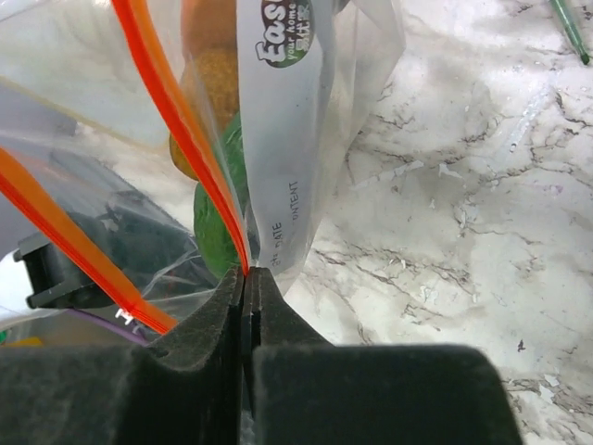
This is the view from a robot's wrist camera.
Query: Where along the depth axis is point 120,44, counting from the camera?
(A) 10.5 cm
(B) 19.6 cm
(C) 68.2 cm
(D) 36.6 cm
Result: D
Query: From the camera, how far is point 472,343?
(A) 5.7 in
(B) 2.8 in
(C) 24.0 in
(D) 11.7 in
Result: D
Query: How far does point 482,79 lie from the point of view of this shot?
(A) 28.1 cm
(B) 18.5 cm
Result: A
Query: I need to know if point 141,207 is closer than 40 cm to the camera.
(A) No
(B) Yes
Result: A
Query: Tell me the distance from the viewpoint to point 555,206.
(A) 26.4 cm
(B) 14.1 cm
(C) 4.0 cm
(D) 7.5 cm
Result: A
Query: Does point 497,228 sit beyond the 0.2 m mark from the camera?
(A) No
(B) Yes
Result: B
